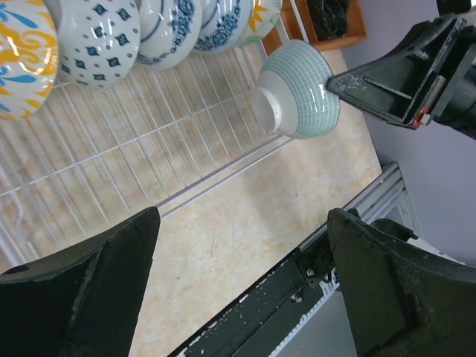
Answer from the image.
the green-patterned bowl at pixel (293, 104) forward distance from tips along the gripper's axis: 16.7 centimetres
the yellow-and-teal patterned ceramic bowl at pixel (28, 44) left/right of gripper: Left
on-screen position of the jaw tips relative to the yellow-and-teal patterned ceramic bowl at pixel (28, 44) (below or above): Below
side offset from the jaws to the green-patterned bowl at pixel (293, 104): Right 5.0 centimetres
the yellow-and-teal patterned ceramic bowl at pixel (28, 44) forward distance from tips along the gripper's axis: 14.7 centimetres
